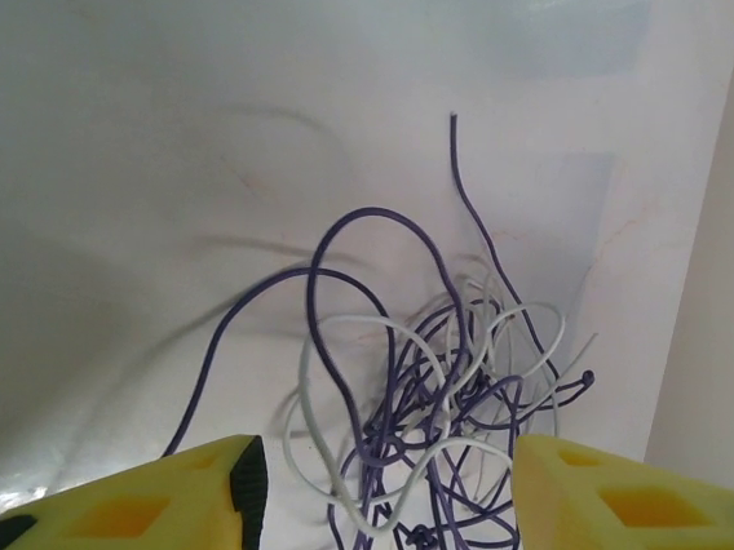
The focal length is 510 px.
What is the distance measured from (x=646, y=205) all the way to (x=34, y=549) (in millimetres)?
400

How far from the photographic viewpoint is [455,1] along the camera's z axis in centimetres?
16.3

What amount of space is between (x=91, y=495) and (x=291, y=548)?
0.098m

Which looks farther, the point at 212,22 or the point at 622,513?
the point at 212,22

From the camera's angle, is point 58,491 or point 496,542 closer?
point 58,491

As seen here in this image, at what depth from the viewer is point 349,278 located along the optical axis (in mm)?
150

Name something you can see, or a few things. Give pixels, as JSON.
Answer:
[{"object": "cables", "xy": [441, 398]}]

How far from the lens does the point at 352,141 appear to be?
14.1cm

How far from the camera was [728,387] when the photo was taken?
1.746 feet

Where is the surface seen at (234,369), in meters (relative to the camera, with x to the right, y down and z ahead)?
(-0.033, 0.023, 0.126)

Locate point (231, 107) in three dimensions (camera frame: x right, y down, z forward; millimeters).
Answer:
(-30, -37, 113)

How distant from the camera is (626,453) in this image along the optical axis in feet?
1.488

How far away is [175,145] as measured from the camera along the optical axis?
105 millimetres

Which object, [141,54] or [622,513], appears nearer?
[622,513]

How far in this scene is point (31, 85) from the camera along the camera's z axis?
86 millimetres

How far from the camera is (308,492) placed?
0.507 ft

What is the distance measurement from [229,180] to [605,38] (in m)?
0.232

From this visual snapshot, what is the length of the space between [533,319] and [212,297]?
0.591 feet
